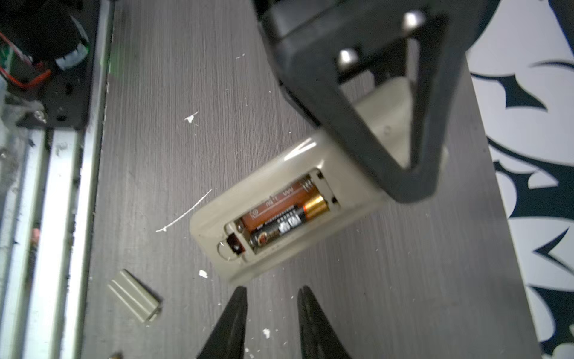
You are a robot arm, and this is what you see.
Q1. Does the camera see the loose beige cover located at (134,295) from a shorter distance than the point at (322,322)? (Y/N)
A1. N.

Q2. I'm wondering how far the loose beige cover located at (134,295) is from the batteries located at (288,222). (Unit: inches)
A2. 8.7 inches.

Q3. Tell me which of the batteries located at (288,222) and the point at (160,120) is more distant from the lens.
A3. The point at (160,120).

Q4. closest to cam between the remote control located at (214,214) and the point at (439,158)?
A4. The point at (439,158).

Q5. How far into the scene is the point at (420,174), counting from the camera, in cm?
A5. 8.3 centimetres.

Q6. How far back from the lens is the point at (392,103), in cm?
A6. 8.7 centimetres.

